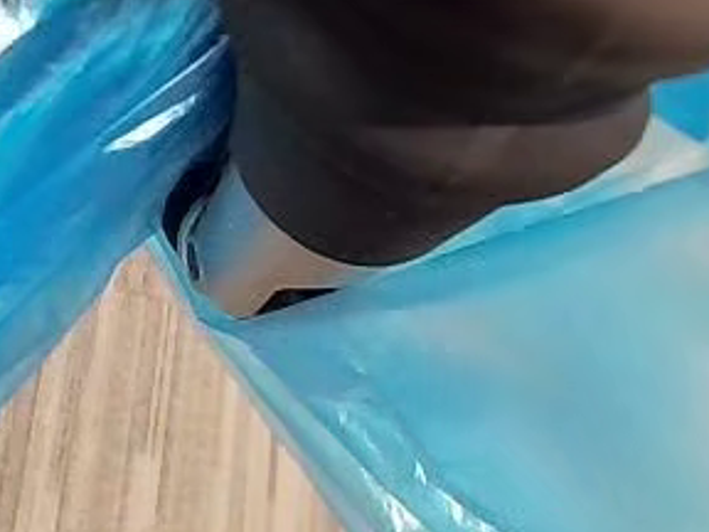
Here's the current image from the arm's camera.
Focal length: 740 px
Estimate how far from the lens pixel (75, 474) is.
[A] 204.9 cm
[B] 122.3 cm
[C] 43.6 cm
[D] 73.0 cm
D

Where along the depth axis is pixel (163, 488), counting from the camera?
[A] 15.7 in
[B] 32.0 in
B

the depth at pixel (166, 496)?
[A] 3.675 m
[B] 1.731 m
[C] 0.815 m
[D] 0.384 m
C

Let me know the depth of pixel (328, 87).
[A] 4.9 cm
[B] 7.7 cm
B

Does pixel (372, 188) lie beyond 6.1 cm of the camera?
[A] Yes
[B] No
A

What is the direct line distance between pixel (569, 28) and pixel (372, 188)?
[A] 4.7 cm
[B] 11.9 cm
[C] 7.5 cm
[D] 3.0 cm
D

